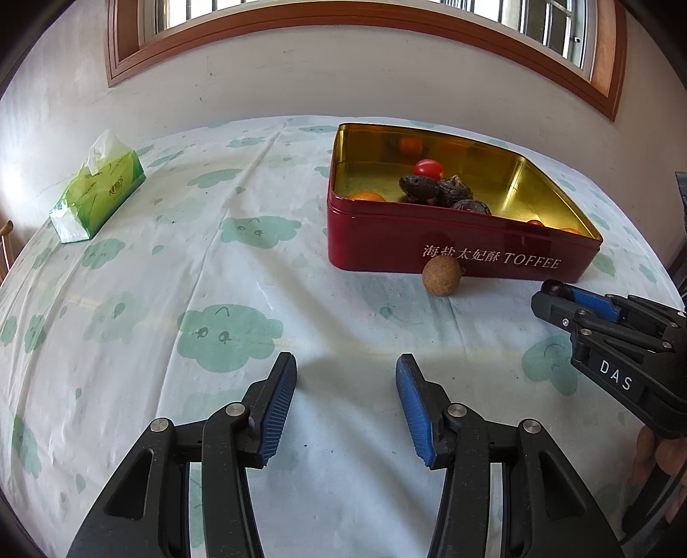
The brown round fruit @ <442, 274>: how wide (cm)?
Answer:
2.3 centimeters.
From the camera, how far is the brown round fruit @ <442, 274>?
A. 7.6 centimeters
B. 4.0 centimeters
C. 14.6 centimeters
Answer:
C
